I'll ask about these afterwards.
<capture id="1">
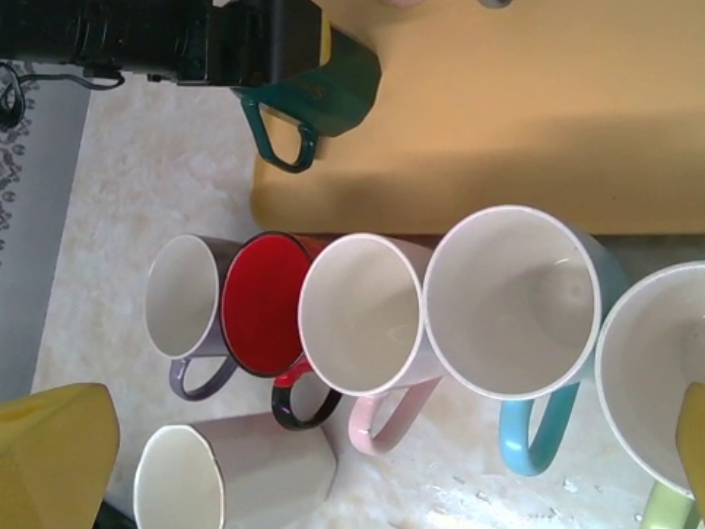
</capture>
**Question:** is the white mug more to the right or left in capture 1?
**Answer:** left

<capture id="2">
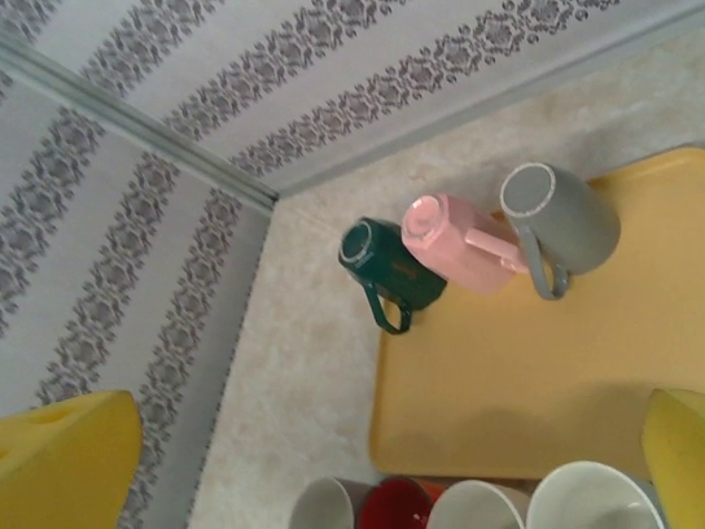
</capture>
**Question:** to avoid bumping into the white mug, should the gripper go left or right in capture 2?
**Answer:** left

